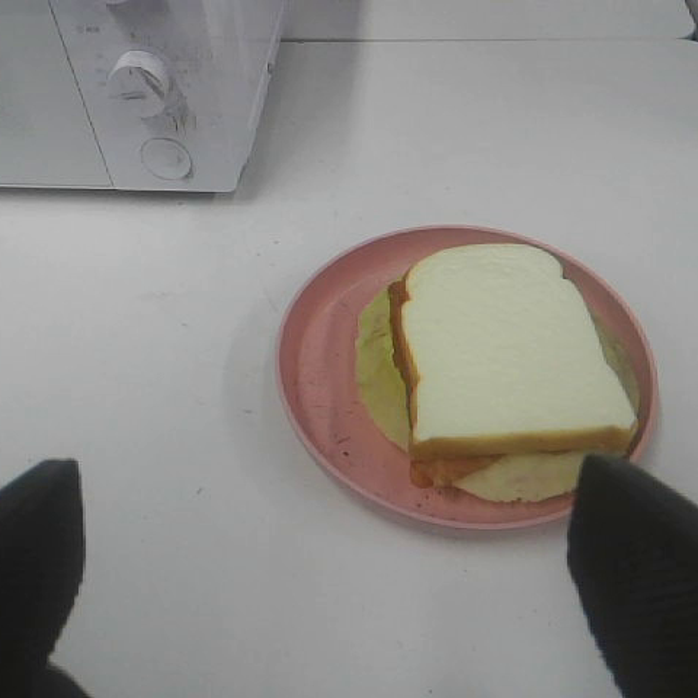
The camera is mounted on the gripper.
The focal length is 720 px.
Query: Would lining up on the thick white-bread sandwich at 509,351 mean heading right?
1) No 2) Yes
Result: 2) Yes
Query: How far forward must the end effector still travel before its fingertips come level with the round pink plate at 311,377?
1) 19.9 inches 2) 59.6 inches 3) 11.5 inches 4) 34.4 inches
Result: 3) 11.5 inches
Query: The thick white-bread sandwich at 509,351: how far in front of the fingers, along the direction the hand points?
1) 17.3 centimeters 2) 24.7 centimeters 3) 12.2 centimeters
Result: 2) 24.7 centimeters
